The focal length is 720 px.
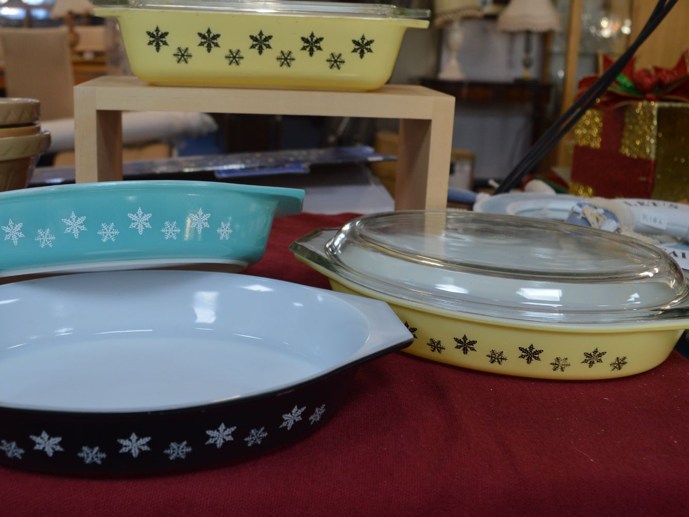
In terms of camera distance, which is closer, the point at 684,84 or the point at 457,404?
the point at 457,404

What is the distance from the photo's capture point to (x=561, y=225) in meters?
0.52

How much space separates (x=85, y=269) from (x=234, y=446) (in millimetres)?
149

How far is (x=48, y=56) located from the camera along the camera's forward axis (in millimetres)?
2729

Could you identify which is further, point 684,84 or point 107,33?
point 107,33

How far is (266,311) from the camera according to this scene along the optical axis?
1.33ft

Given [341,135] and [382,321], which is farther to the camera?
[341,135]

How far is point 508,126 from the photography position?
13.3 feet

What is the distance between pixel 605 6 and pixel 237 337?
3.69 meters

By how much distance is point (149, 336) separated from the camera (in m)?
0.40

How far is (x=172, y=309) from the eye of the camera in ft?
1.36

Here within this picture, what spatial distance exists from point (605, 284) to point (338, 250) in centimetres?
15

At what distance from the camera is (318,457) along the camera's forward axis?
0.31 metres

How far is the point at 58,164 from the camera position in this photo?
2173 millimetres

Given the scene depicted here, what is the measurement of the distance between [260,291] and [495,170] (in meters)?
3.84

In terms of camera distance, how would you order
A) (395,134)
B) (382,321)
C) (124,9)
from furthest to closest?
(395,134)
(124,9)
(382,321)

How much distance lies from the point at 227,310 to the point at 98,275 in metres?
0.08

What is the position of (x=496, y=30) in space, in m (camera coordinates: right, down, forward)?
(0.82, -1.23, 3.89)

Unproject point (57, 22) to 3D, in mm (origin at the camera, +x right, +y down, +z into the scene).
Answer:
(-2243, -1848, 5426)

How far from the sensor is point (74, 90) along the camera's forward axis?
51 cm

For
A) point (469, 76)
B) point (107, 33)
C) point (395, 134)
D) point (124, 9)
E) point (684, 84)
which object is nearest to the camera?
point (124, 9)

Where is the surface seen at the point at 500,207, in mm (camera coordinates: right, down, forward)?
(154, -51, 723)

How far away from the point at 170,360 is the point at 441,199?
0.31m
